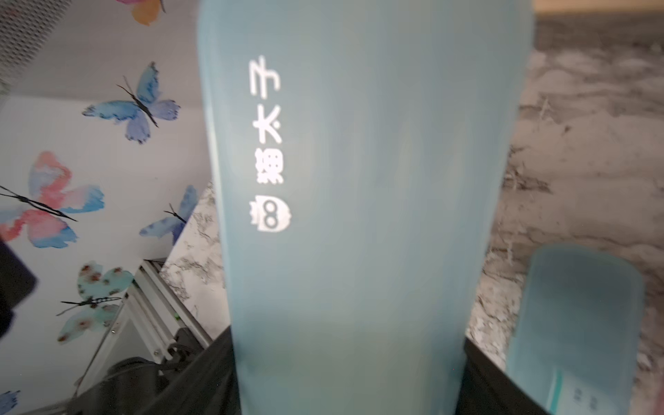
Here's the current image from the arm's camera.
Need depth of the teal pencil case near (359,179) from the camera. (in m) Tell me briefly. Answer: That's 0.058 metres.
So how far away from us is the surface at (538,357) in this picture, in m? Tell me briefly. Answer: 0.220 metres or so.
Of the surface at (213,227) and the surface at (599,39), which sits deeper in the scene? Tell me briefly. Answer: The surface at (213,227) is farther.
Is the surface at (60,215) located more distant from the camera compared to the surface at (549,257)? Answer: Yes.
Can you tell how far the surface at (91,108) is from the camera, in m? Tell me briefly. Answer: 0.387 metres from the camera.
